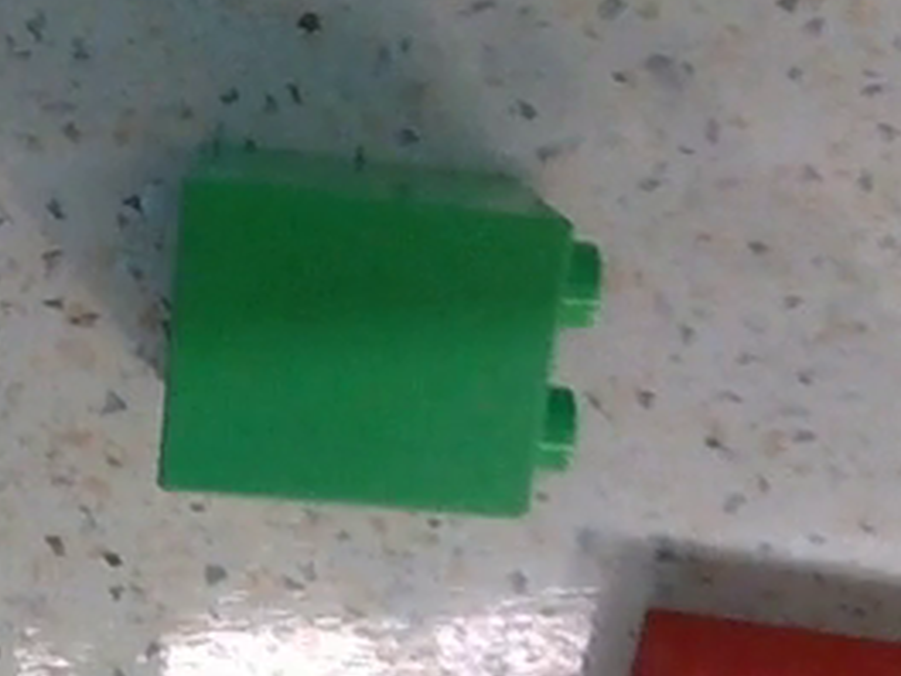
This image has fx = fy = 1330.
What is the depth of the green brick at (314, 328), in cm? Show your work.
Physical size: about 3.8 cm
Opposite edges: (171, 316), (552, 348)
Size in pixels = sqrt((552 - 171)^2 + (348 - 316)^2) = 382 px
Distance = focal length * physical size / size in pixels = 1330 * 3.8 / 382 = 13.2 cm
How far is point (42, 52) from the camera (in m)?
0.15
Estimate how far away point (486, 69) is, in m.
0.16
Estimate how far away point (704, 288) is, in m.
0.17
